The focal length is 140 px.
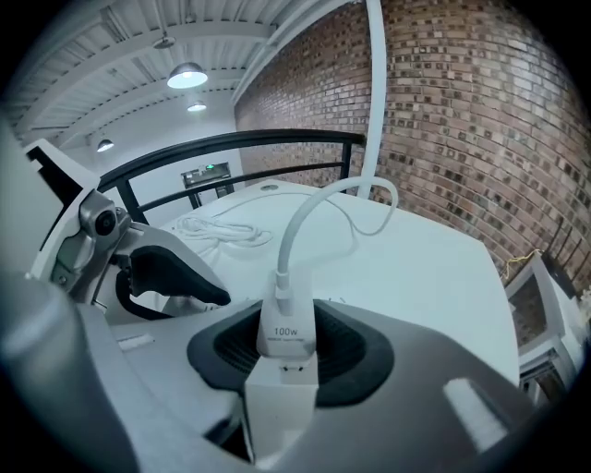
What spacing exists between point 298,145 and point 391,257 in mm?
1869

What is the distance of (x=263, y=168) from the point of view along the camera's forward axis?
3009 mm

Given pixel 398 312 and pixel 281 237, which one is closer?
pixel 398 312

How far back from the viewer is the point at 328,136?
0.775 meters

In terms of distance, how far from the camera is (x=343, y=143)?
2.924 feet

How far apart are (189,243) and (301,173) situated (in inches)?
71.04

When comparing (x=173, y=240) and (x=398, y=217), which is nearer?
(x=173, y=240)

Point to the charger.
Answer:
(284,328)

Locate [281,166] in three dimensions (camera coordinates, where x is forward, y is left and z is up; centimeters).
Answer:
(226.3, 22.6, 112.0)

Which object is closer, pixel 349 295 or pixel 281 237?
pixel 349 295

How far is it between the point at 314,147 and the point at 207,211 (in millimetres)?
1478

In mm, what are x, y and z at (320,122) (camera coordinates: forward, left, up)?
(1206, -274, 1127)

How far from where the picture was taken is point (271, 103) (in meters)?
1.789

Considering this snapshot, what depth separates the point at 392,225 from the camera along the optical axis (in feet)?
0.912

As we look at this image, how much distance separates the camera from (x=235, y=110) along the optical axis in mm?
3557

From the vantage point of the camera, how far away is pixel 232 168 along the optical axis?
15.558 ft

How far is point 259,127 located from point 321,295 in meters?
3.307

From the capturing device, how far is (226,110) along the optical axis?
11.589 ft
